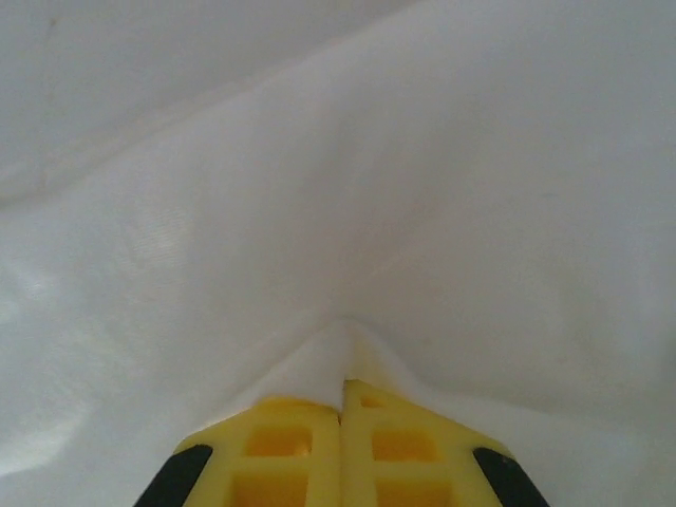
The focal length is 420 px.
### How far off is pixel column 331, row 150 from pixel column 485, row 377 in centimetres?
8cm

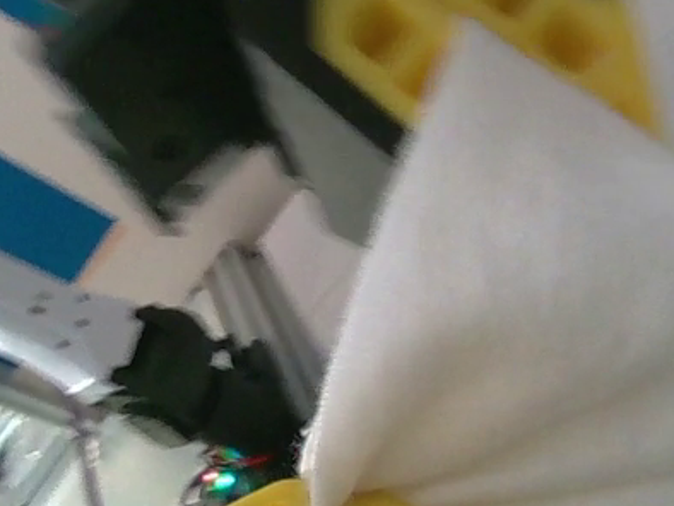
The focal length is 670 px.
### How far off is pixel column 409, row 132 from pixel column 626, row 134 in centimetres?
3cm

